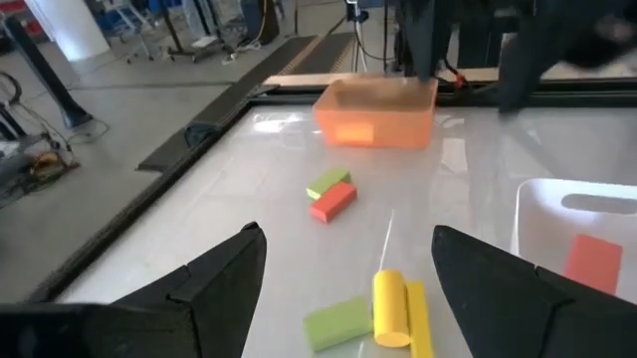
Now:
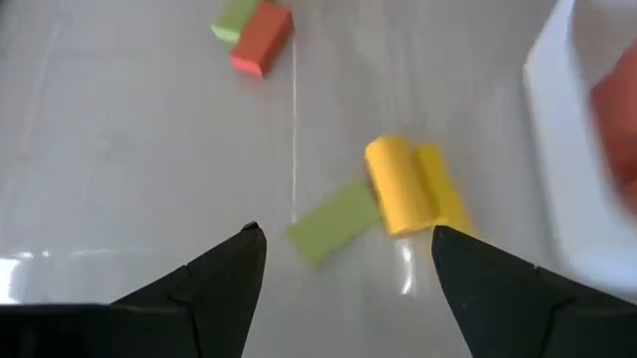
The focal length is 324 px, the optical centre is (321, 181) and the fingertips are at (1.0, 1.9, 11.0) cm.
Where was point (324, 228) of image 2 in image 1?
[329, 323]
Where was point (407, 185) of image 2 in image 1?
[393, 303]
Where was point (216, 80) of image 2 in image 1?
[298, 218]
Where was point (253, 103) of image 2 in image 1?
[315, 236]
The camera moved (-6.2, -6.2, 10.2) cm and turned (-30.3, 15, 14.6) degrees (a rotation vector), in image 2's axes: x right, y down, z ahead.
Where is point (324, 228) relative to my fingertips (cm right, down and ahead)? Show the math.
Match in image 1: (329, 323)
Lens distortion: small
With the camera's turn undone = (329, 323) rotated by (30.3, -15, -14.6) degrees = (257, 150)
Shift in y = 150 - 228 = -78 px
Pixels from centre = 150 - 181 = -31 px
Depth = (focal length * move down - pixels from centre * move ahead) / shift = (324 * (-6.2) - (-31) * 10.2) / (-78) = (-2008.8 - (-316.2)) / (-78) = -1692.6 / (-78) = 21.7 cm
Right of the camera = (x - centre x) * depth / focal length = (324 - 321) * 21.7 / 324 = 0.2 cm
Down from the camera = (y - centre y) * depth / focal length = (228 - 181) * 21.7 / 324 = 3.1 cm
From the fingertips = (right, down, depth) - fingertips = (0.2, 3.1, 21.7) - (1.0, 1.9, 11.0) = (-0.8, 1.2, 10.7) cm
Would closing now pinch that exact spot? no
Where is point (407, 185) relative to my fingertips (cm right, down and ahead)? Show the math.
Match in image 1: (393, 303)
Lens distortion: small
With the camera's turn undone = (393, 303) rotated by (30.3, -15, -14.6) degrees = (310, 116)
Shift in x = 310 - 407 = -97 px
Pixels from centre = 310 - 321 = -11 px
Depth = (focal length * move right - pixels from centre * move ahead) / shift = (324 * (-6.2) - (-11) * 10.2) / (-97) = (-2008.8 - (-112.2)) / (-97) = -1896.6 / (-97) = 19.6 cm
Right of the camera = (x - centre x) * depth / focal length = (407 - 321) * 19.6 / 324 = 5.2 cm
Down from the camera = (y - centre y) * depth / focal length = (185 - 181) * 19.6 / 324 = 0.2 cm
From the fingertips = (right, down, depth) - fingertips = (5.2, 0.2, 19.6) - (1.0, 1.9, 11.0) = (4.2, -1.7, 8.6) cm
Would closing now pinch that exact spot? no
